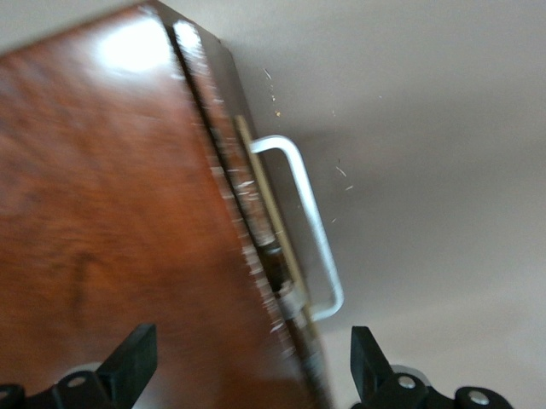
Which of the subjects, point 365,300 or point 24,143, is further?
point 365,300

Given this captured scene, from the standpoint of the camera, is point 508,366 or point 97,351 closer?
point 97,351

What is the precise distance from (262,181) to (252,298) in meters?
0.10

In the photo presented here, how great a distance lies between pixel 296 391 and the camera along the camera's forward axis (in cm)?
25.4

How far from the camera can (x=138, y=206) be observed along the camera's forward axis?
7.65 inches

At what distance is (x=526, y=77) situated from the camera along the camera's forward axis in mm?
361

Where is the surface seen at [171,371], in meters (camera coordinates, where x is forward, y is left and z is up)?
(0.245, 0.077, -0.122)

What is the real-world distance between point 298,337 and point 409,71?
30.1 cm

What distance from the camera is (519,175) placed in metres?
0.40

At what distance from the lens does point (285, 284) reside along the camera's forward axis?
0.23m

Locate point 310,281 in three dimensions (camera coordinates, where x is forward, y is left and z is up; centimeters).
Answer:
(46.2, -4.8, -10.3)

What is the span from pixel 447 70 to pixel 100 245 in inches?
14.87

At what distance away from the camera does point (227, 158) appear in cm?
19.4

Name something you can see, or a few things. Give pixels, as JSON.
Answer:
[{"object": "handle", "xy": [312, 221]}]

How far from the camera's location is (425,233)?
43.3 centimetres

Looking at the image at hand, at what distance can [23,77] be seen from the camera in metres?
0.17

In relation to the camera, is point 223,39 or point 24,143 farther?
point 223,39

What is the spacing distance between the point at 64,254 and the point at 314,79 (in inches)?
11.44
